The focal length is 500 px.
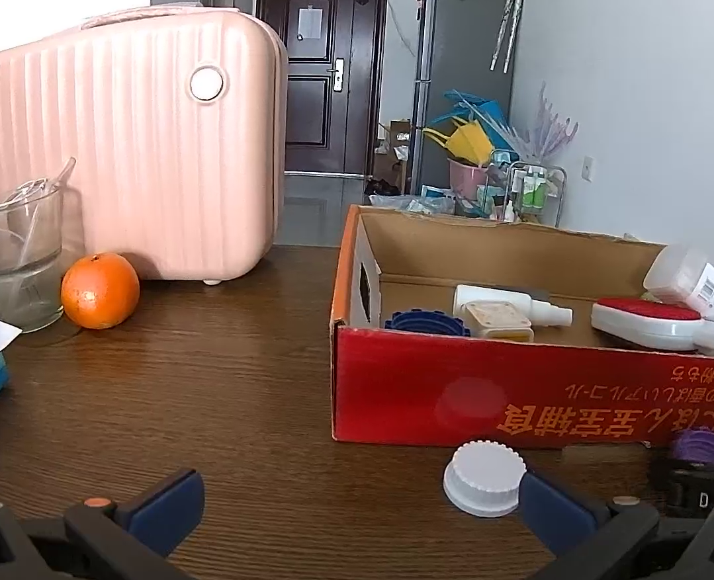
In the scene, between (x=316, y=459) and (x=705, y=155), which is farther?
(x=705, y=155)

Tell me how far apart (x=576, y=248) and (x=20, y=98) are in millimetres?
515

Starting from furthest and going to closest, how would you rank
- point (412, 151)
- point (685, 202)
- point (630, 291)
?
point (412, 151) → point (685, 202) → point (630, 291)

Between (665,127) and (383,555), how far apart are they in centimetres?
142.3

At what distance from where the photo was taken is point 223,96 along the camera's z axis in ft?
1.135

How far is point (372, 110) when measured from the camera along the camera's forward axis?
4.386 m

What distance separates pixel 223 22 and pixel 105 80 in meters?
0.104

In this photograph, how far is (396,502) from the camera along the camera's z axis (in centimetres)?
21.6

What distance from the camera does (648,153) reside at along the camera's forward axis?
1256 mm

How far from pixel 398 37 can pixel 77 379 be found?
4509 mm

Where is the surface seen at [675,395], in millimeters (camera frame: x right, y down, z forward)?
(178, 54, 230)

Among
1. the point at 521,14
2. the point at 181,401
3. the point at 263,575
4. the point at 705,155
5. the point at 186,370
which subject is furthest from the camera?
the point at 521,14

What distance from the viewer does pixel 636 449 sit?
0.250 meters

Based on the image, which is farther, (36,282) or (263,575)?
(36,282)

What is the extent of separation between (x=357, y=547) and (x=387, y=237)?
29.2 centimetres

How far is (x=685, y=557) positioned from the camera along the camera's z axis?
61 mm

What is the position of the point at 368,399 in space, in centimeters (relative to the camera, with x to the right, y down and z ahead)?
(0.6, 5.3, 23.8)

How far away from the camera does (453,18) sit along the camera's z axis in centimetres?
253.7

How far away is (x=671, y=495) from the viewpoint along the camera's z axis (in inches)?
6.53

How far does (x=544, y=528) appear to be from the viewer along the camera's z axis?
10.9cm

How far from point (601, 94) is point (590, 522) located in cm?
185.5

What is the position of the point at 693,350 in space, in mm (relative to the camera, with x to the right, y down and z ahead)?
(224, 34, 273)

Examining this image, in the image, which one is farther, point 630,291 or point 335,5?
point 335,5
